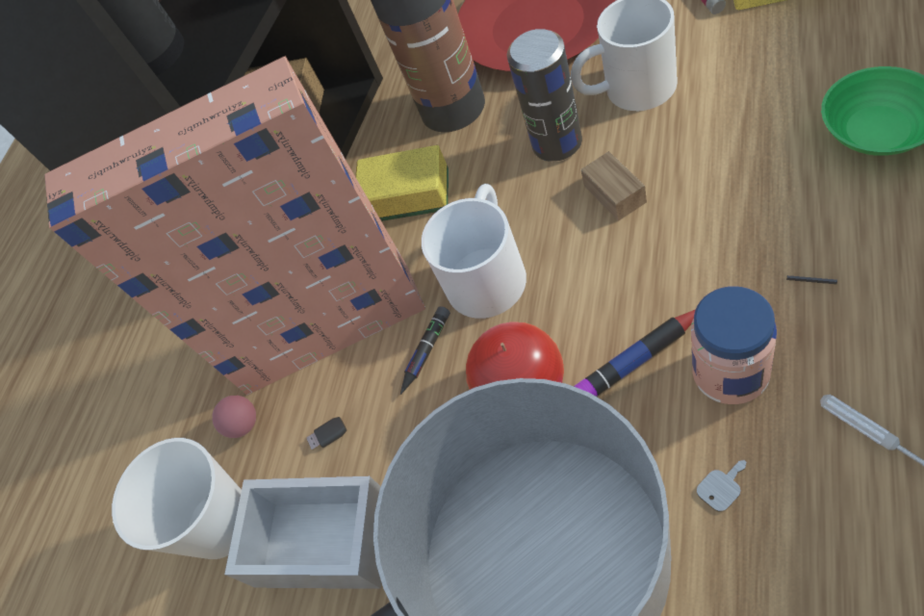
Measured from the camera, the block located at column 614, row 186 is 29.7 inches away.
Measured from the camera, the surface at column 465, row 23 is 37.2 inches away.
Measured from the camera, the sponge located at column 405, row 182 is 32.0 inches away.
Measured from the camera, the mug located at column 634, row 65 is 30.7 inches away.
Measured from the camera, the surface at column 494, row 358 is 25.2 inches away.
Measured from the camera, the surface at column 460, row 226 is 29.6 inches away.
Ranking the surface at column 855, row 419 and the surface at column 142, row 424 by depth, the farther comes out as the surface at column 142, row 424.
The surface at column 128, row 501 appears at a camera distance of 26.0 inches.
